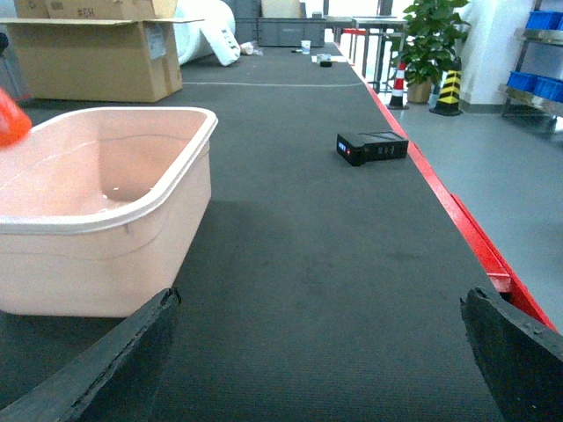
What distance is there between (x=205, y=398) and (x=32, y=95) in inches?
54.81

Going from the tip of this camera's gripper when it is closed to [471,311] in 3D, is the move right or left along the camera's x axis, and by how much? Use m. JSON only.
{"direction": "right", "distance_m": 0.042}

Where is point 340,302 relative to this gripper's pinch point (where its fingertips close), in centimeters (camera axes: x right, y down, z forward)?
(5.2, 7.3, 29.8)

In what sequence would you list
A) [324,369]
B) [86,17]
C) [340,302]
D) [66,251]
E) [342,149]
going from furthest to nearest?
[86,17] → [342,149] → [340,302] → [324,369] → [66,251]

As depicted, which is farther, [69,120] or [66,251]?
[69,120]

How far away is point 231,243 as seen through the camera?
495 millimetres

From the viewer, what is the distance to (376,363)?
33.6 centimetres

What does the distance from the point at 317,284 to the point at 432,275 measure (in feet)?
0.48

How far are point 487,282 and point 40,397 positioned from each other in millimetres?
469

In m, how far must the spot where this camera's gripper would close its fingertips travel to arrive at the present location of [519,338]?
0.05

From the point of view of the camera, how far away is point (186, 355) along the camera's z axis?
1.117 feet

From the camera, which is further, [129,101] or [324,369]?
[129,101]

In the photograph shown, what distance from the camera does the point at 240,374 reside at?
0.33 meters

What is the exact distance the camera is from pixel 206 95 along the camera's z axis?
4.322ft

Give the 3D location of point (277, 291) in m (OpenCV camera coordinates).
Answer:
(-0.011, 0.086, 0.414)

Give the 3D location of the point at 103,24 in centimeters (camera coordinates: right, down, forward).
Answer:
(-53.4, -56.8, 102.0)

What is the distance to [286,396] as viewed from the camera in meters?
0.31

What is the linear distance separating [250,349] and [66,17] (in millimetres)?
1296

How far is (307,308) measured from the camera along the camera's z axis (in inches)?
15.45

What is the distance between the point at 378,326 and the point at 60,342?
32.2cm

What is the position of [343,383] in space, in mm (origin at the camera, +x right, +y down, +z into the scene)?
(52, 151, 320)

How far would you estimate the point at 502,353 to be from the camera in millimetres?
84

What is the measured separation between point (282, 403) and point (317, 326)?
0.287ft

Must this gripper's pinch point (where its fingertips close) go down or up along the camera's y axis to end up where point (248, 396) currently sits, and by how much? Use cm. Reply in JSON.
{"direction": "down", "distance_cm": 13.5}

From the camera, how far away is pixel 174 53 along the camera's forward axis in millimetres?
1333

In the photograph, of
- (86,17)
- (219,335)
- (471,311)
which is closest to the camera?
(471,311)

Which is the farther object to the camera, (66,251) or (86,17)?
(86,17)
